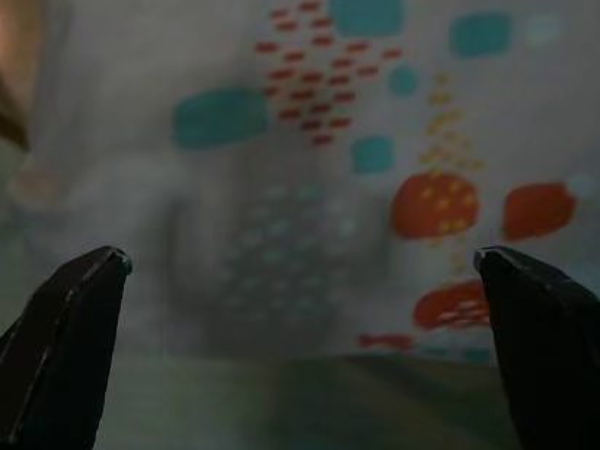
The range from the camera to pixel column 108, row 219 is 25.0 cm.
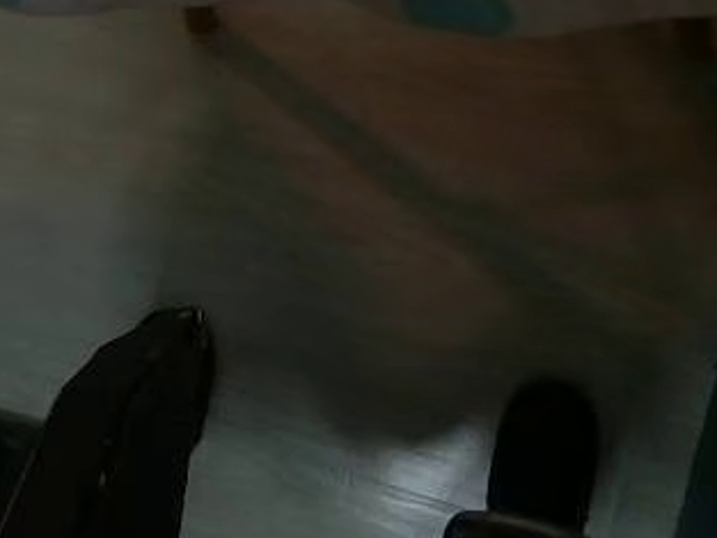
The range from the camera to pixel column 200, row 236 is 69.4 cm.
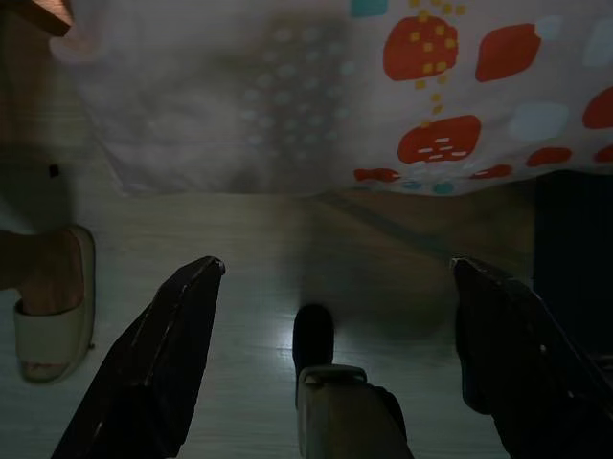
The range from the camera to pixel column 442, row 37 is 18.6 cm.
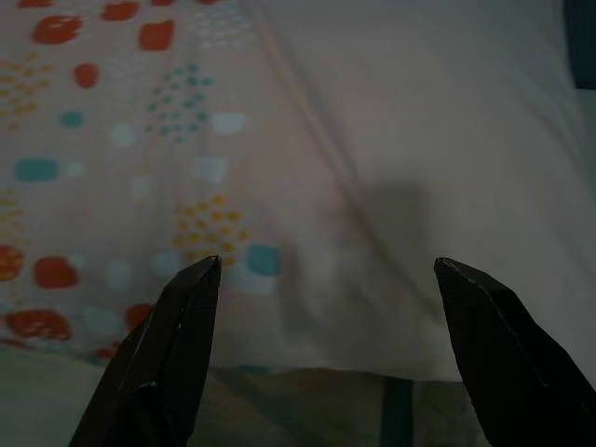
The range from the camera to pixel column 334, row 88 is 27.1 cm.
